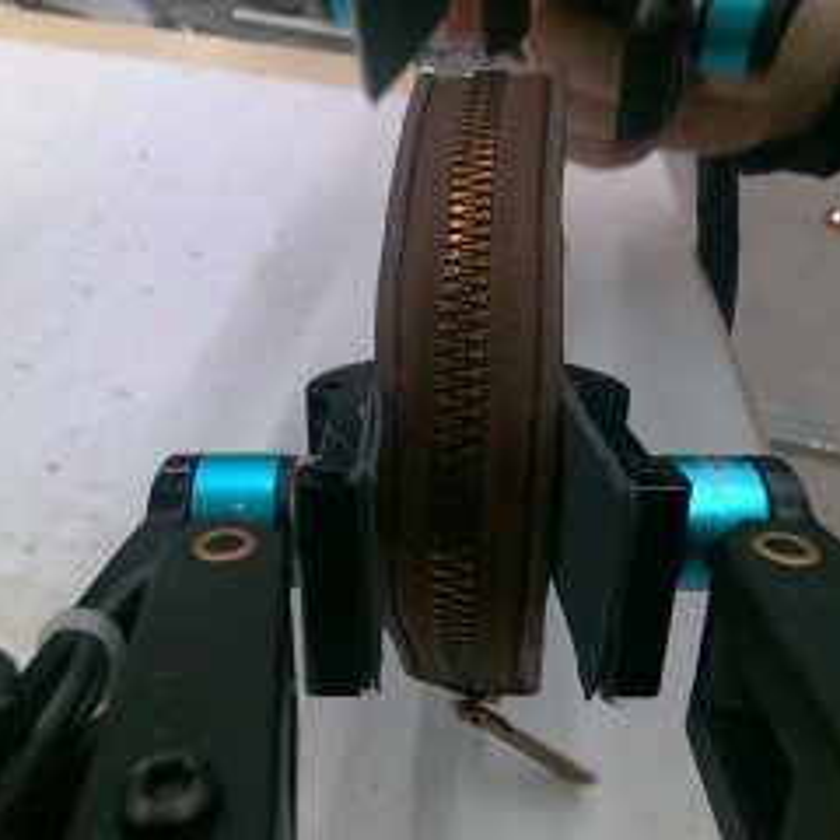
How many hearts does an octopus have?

An octopus has three hearts.

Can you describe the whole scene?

A black gripper with bright blue cylindrical parts has a brown pouch with a metal zipper between its padded jaws. Below and behind is a white surface with small dark marks. At the top right, part of a hand is visible near more black and blue hardware.

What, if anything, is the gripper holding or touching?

A brown zippered pouch

real length of the pouch @ (467, 351)?

3.5 inches

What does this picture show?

A brown zippered pouch stands on edge between the two dark padded jaws of a gripper, above a white surface.

how wide the pouch @ (467, 351) is?

0.9 inches

